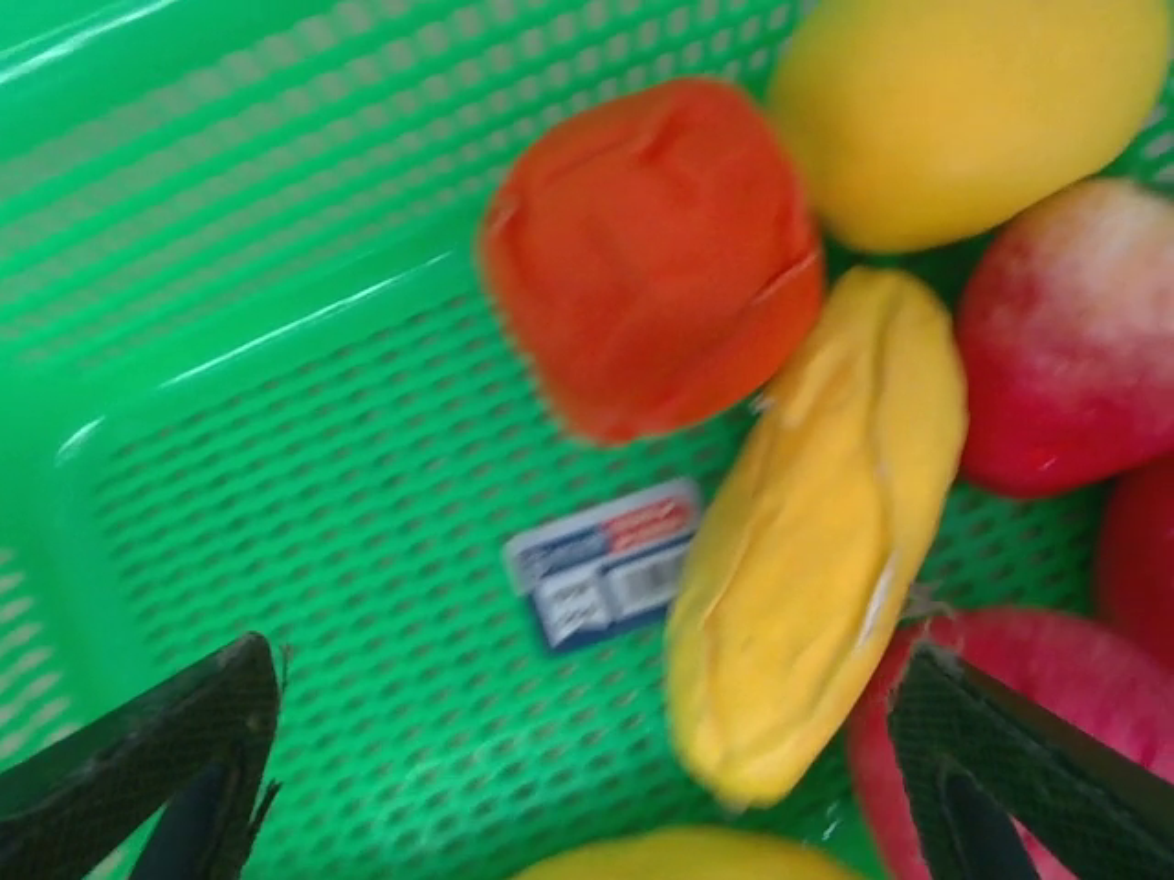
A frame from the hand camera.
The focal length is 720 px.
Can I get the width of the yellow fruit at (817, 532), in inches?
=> The real width of the yellow fruit at (817, 532) is roughly 2 inches.
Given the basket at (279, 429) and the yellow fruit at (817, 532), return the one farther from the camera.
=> Between the basket at (279, 429) and the yellow fruit at (817, 532), the one lying at greater depth is the basket.
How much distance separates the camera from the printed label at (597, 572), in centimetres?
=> From where the picture was taken, the printed label at (597, 572) is about 20 centimetres away.
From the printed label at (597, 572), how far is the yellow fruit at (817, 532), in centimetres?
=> The distance of the printed label at (597, 572) from the yellow fruit at (817, 532) is about 7 centimetres.
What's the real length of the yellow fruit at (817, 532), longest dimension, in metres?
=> From one end to the other, the yellow fruit at (817, 532) is roughly 0.12 metres.
